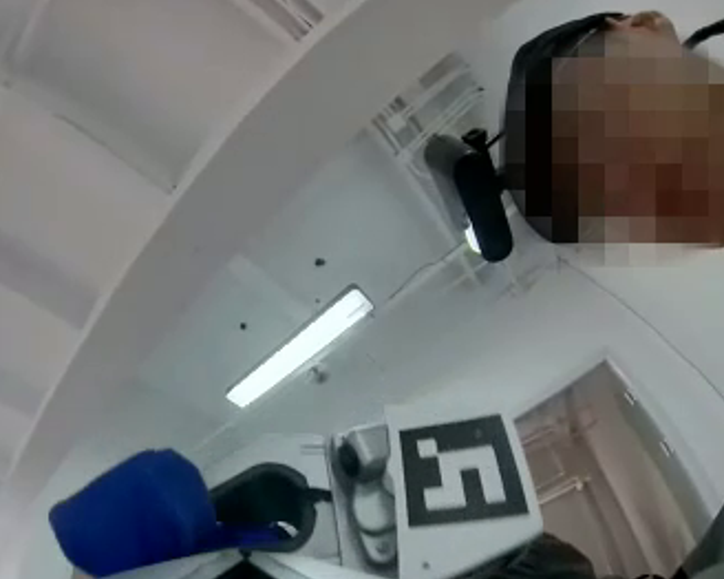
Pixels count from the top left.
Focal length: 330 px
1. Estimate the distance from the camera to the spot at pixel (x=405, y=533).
12 cm.
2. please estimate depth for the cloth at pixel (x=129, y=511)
10 cm.
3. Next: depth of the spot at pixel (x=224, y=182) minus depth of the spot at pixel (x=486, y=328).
-198 cm.
